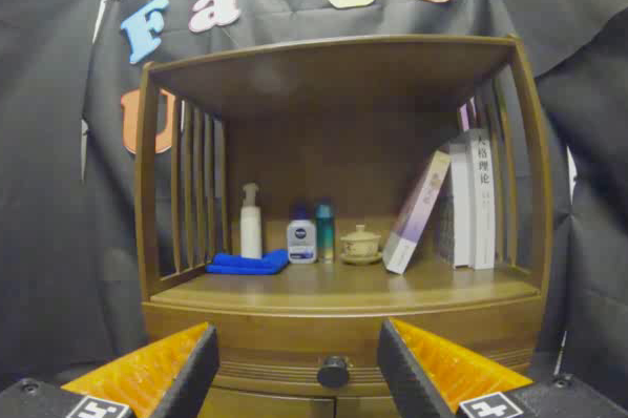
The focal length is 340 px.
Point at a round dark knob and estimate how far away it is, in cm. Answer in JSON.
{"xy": [333, 373], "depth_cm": 32.4}
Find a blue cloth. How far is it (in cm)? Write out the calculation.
Location: (230, 265)
Edges: (207, 266), (286, 261)
Size in the image = sqrt((286 - 207)^2 + (266 - 261)^2) = 79 px
Physical size: about 14.7 cm
Distance from the camera = focal length * physical size / size in the image = 340 * 14.7 / 79 = 63.3 cm
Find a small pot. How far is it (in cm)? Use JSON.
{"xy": [360, 242], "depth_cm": 63.1}
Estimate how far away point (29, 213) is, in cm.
84.3
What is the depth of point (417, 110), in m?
0.707
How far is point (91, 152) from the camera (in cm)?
109.7
